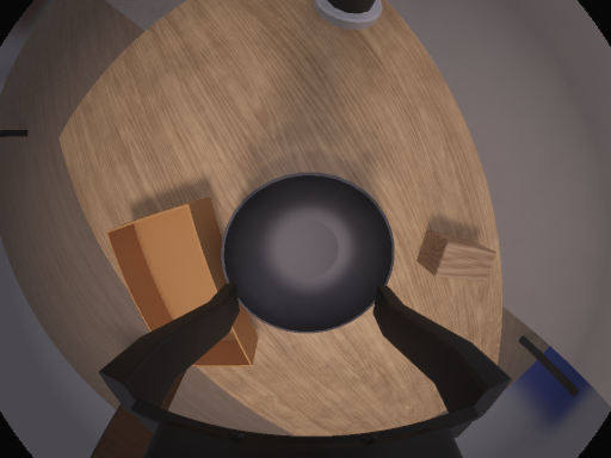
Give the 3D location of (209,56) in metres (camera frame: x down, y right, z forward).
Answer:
(-0.220, -0.122, 0.203)

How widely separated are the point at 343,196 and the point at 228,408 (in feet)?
7.65

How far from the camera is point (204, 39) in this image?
7.65 inches

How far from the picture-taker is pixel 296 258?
0.27 meters

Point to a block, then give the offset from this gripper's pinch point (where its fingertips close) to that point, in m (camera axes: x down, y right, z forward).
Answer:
(455, 257), offset (-0.011, 0.181, 0.092)

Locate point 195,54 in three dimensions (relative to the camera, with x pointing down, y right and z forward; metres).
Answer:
(-0.228, -0.144, 0.199)

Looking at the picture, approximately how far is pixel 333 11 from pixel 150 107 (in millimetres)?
266

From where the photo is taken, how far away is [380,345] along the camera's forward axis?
319mm

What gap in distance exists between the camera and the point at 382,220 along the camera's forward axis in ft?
0.72

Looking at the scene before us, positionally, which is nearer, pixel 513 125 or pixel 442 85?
pixel 442 85

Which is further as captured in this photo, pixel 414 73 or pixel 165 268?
pixel 165 268

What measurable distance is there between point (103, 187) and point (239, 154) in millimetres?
238

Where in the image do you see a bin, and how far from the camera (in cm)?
[180, 273], 27.2 cm

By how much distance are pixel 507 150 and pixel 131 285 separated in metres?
0.77

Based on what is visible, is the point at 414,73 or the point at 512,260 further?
the point at 512,260

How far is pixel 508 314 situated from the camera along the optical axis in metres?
1.40

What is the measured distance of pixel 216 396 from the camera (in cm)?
148.7

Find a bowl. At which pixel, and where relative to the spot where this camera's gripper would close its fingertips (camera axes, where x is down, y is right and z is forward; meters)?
(308, 252), offset (-0.017, 0.003, 0.135)

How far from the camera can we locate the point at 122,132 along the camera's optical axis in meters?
0.22

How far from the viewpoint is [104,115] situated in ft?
0.68
